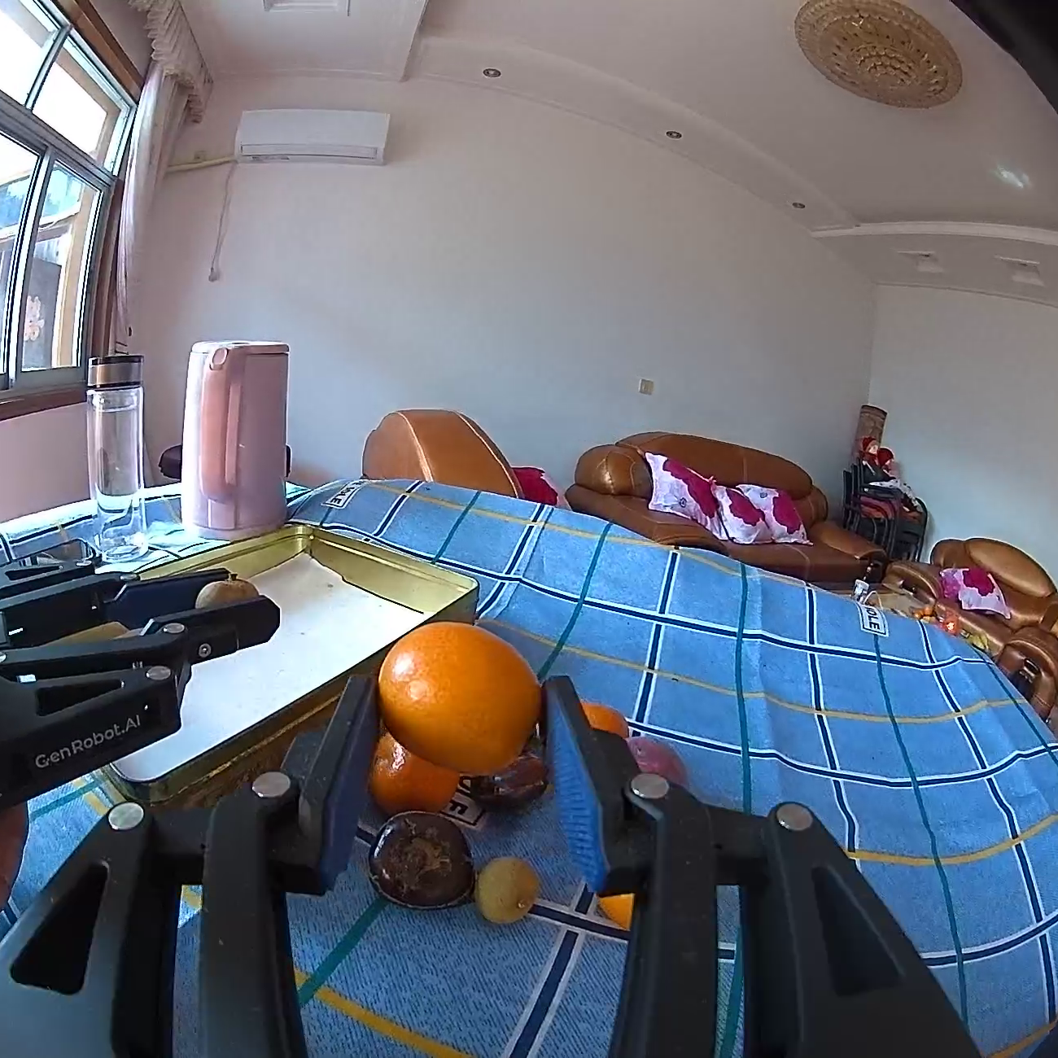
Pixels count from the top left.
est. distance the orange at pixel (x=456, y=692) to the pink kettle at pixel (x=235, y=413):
49 centimeters.
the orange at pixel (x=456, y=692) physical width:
4 centimeters.
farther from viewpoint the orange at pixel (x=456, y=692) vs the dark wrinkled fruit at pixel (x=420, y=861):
The dark wrinkled fruit.
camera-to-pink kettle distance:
48 centimeters.
